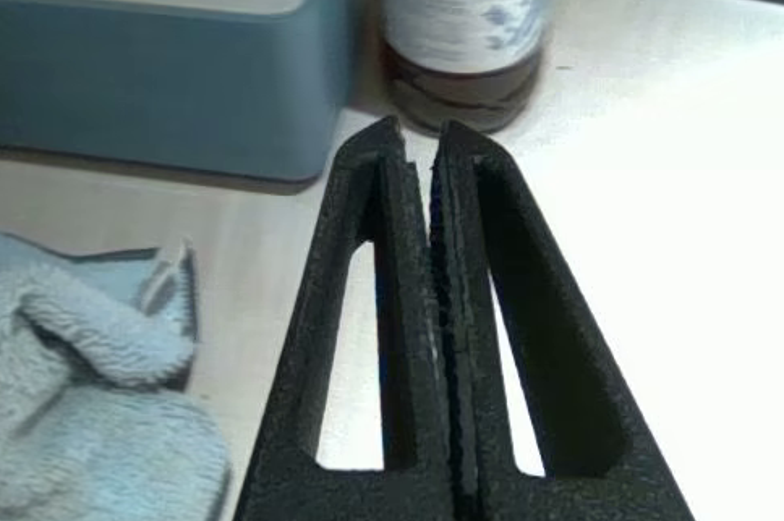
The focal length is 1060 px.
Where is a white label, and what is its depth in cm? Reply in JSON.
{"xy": [462, 7], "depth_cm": 35.9}
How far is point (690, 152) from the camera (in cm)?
40.3
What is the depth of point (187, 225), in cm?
39.6
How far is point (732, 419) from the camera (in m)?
0.334
